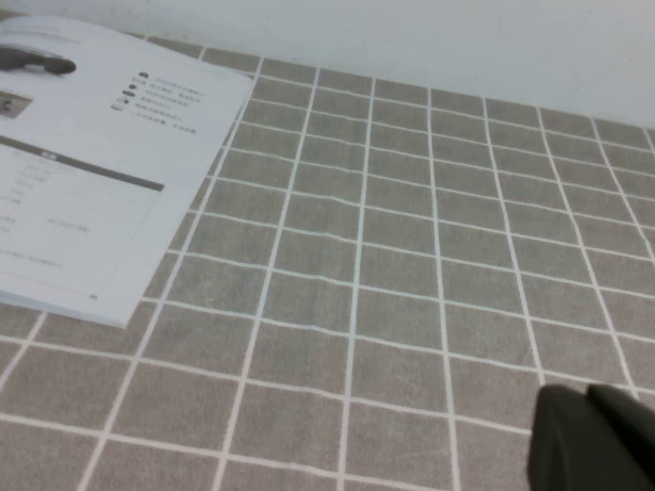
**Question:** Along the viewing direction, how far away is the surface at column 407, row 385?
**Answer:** Approx. 31.0 centimeters.

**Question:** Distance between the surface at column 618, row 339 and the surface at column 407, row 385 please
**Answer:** Approx. 13.9 centimeters.

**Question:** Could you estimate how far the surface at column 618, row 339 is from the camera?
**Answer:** Approx. 36.7 centimeters.

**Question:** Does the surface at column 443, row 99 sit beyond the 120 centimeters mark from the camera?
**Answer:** Nope.

